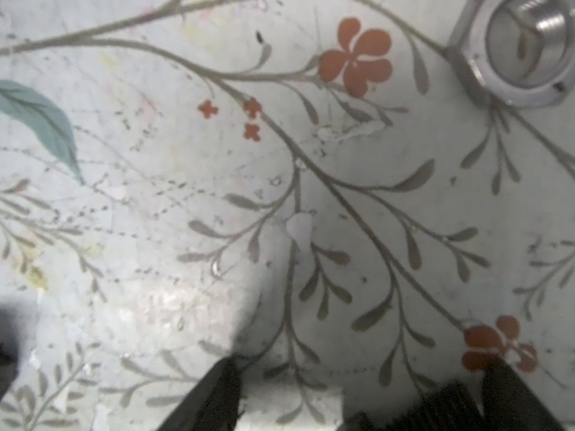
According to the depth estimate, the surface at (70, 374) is 11.6 centimetres from the camera.
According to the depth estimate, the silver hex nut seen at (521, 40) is 6.8 centimetres from the camera.
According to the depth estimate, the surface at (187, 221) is 9.6 centimetres from the camera.
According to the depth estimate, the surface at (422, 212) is 8.4 centimetres from the camera.
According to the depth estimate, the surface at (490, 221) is 8.1 centimetres from the camera.
